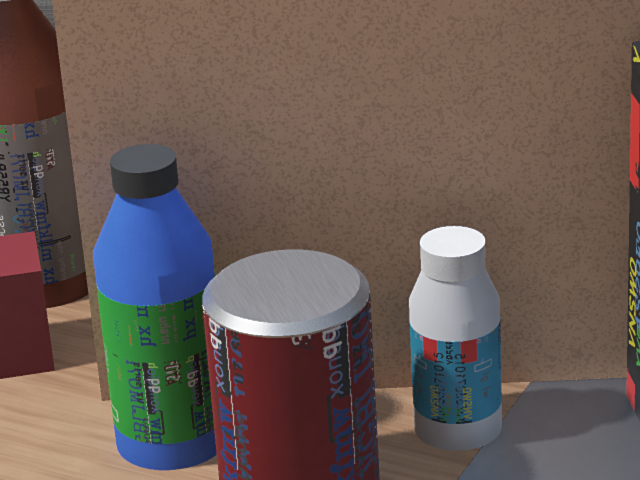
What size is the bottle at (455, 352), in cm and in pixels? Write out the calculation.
Physical size ≈ 10.7 cm
Opposite edges: (451, 226), (459, 449)
Apparent size = √((459 − 451)² + (449 − 226)²) = 223 px
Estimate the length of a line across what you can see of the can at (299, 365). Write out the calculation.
Physical size ≈ 7.2 cm
Opposite edges: (209, 370), (373, 362)
Apparent size = √((373 − 209)² + (370 − 362)²) = 164 px
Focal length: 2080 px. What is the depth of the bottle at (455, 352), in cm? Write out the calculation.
Distance from the camera = focal length × physical size / apparent size = 2080 × 10.7 / 223 = 99.8 cm
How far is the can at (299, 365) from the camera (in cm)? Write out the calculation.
Distance from the camera = focal length × physical size / apparent size = 2080 × 7.2 / 164 = 91.3 cm
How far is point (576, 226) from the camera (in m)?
1.000
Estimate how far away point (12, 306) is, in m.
1.054
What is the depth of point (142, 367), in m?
0.964
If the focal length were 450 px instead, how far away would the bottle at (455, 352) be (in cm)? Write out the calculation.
Distance from the camera = focal length × physical size / apparent size = 450 × 10.7 / 223 = 21.6 cm
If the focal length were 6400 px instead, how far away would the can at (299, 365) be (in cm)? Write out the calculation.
Distance from the camera = focal length × physical size / apparent size = 6400 × 7.2 / 164 = 281.0 cm
